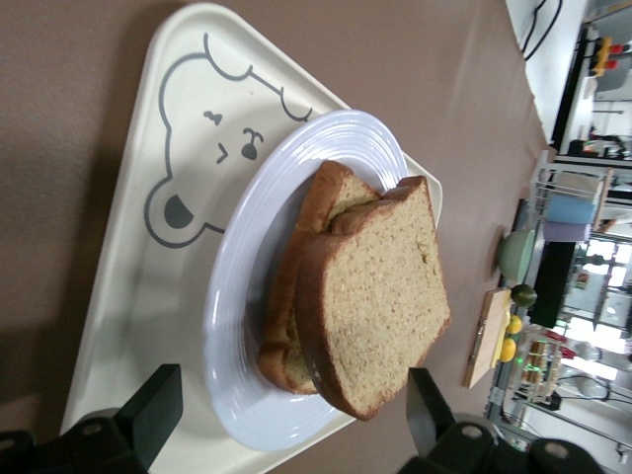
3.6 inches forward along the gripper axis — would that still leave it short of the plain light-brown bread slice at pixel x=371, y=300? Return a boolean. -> False
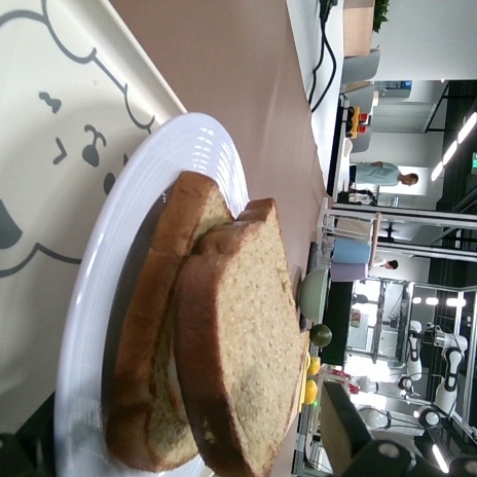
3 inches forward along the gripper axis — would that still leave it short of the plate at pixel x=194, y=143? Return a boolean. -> False
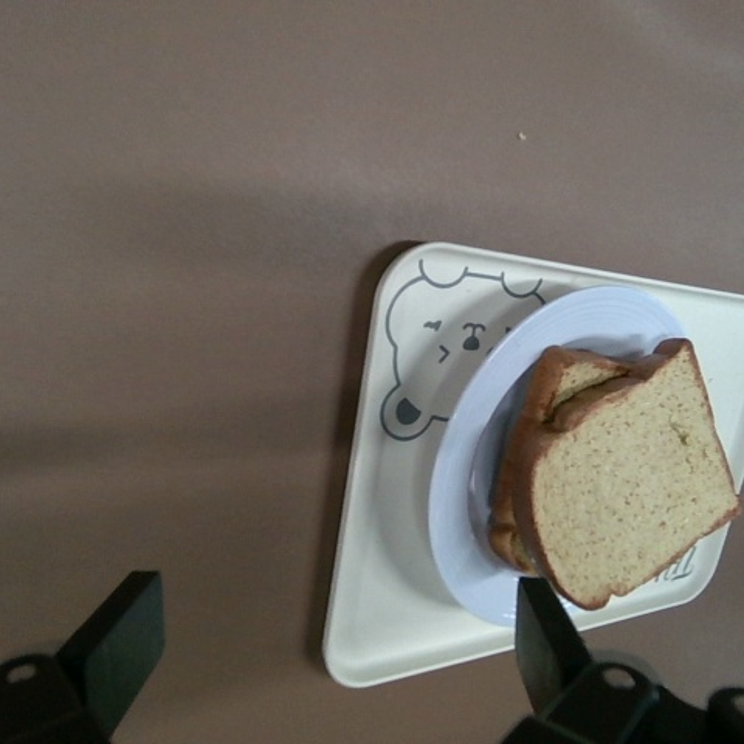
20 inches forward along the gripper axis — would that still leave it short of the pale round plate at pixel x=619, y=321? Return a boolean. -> False
